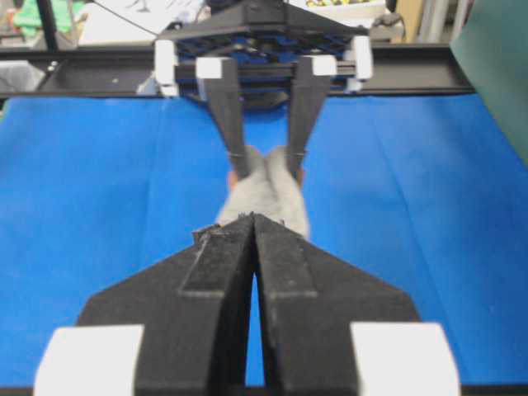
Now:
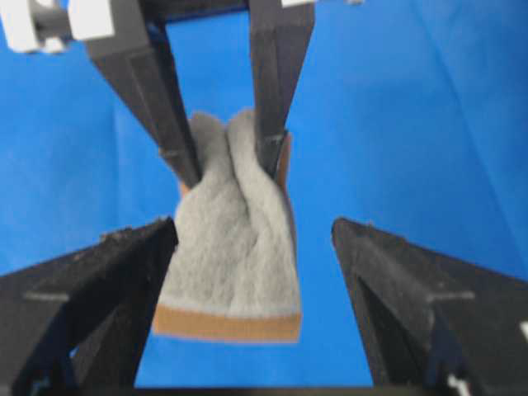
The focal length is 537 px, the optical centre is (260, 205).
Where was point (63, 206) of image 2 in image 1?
[95, 237]
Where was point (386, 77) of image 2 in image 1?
[354, 186]
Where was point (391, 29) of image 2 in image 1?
[361, 158]
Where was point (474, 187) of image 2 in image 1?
[414, 260]
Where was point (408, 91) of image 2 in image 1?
[370, 197]
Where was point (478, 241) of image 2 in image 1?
[414, 294]
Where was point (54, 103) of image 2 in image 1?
[99, 172]
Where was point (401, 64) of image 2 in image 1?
[366, 180]
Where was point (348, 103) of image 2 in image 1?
[325, 199]
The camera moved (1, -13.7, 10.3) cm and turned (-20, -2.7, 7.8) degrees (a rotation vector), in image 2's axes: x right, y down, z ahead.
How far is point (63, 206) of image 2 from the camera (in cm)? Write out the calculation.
Match in image 1: (95, 237)
Lens distortion: small
With the camera's turn undone = (95, 237) rotated by (20, 2.7, -7.8) degrees = (110, 68)
Shift in y = 68 - 206 = -138 px
Pixels from centre = 68 - 205 = -137 px
Depth = (focal length * move down - pixels from centre * move ahead) / shift = (537 * (-13.7) - (-137) * 10.3) / (-138) = (-7356.9 - (-1411.1)) / (-138) = -5945.8 / (-138) = 43.1 cm
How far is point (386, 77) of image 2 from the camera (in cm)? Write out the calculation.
Match in image 1: (354, 186)
Lens distortion: small
With the camera's turn undone = (354, 186) rotated by (20, 2.7, -7.8) degrees = (372, -29)
Shift in y = -29 - 77 = -106 px
Pixels from centre = -29 - 205 = -234 px
Depth = (focal length * move down - pixels from centre * move ahead) / shift = (537 * (-13.7) - (-234) * 10.3) / (-106) = (-7356.9 - (-2410.2)) / (-106) = -4946.7 / (-106) = 46.7 cm
